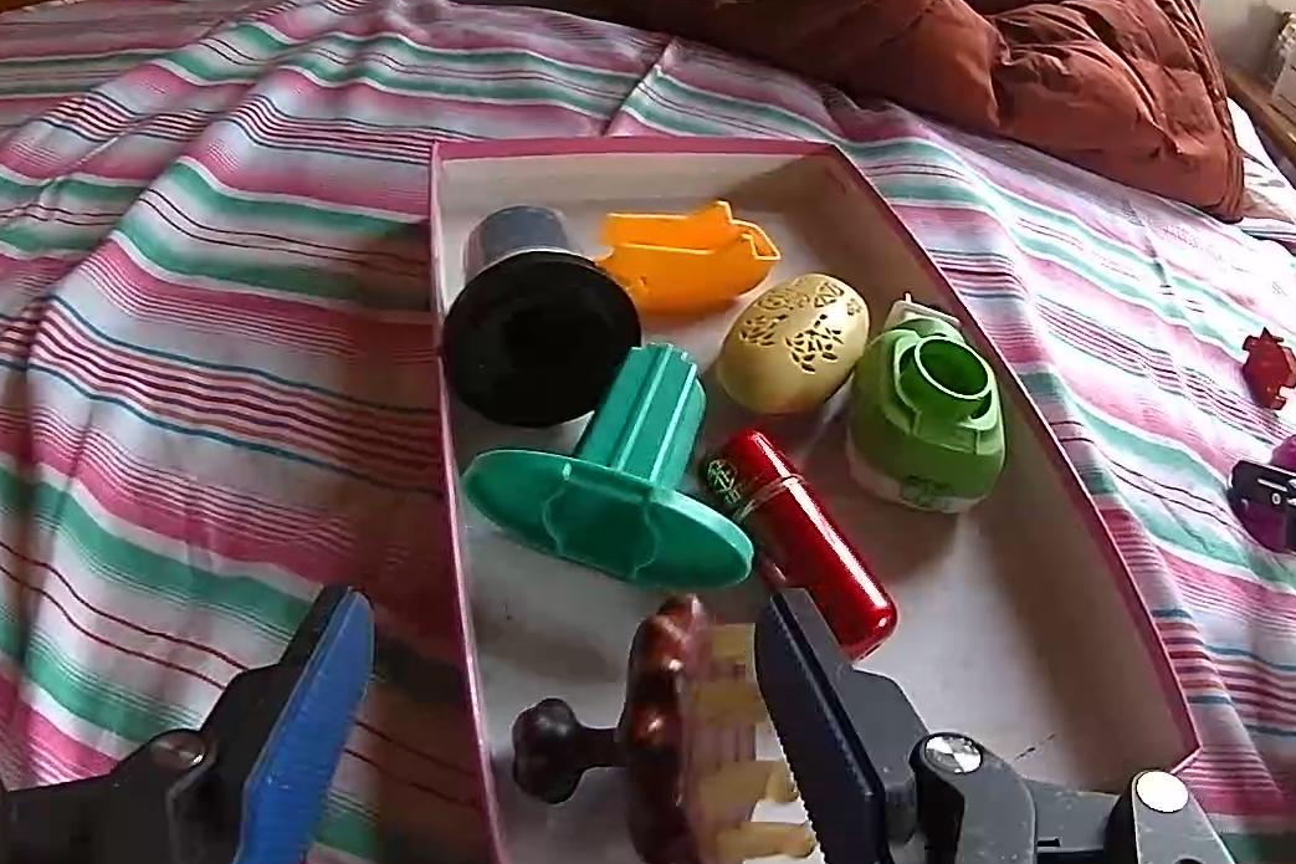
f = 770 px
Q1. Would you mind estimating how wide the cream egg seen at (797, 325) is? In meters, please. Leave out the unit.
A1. 0.04

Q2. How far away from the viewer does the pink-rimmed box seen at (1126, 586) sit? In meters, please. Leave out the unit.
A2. 0.18

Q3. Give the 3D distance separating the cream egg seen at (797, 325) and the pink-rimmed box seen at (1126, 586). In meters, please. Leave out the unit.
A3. 0.14

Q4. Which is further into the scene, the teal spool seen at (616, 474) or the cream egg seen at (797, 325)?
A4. cream egg

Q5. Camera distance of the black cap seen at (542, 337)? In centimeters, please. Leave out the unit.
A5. 23

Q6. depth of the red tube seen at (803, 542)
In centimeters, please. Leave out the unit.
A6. 19

